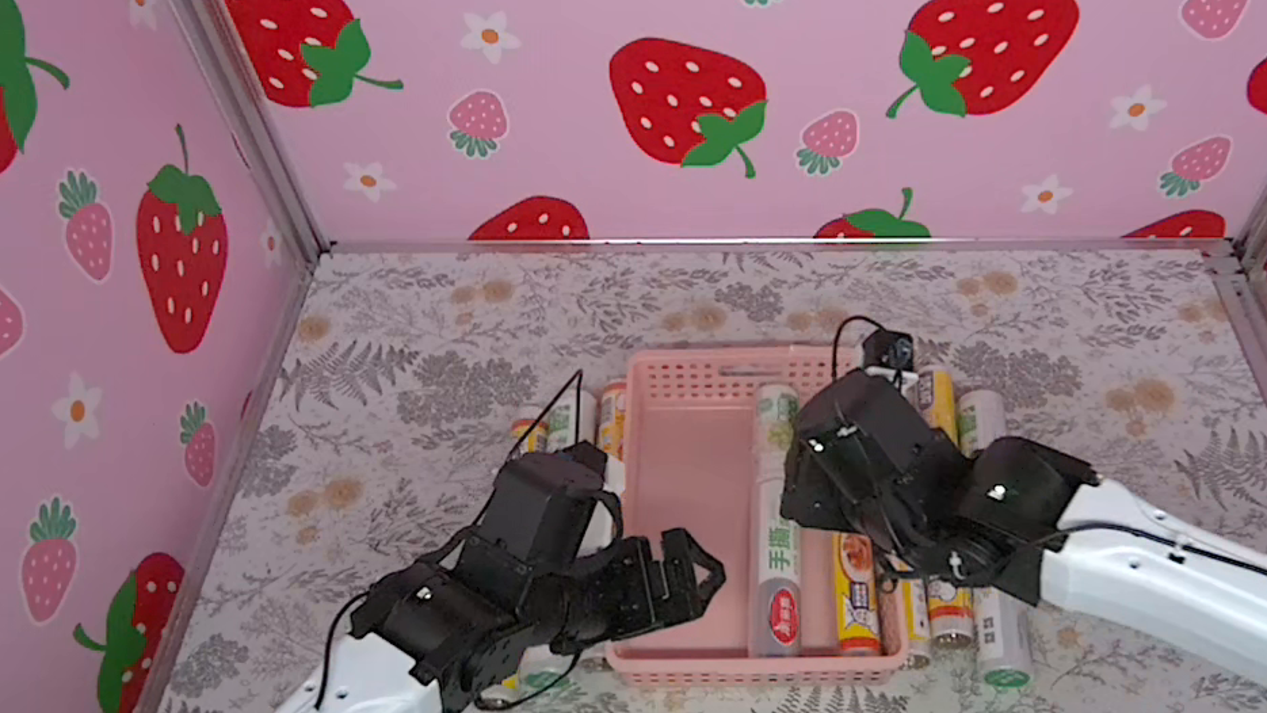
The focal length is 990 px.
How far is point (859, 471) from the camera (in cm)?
59.3
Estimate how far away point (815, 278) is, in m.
1.21
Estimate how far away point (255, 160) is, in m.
1.13
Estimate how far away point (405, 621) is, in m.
0.56
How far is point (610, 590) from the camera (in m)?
0.69
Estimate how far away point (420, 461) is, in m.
1.04
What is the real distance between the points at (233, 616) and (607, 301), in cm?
51.2
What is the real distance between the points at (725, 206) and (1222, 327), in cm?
60.9
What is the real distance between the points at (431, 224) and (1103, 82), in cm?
81.6
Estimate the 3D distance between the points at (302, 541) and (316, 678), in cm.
51.6
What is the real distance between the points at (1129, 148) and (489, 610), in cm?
93.0
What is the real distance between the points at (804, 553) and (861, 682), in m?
0.13
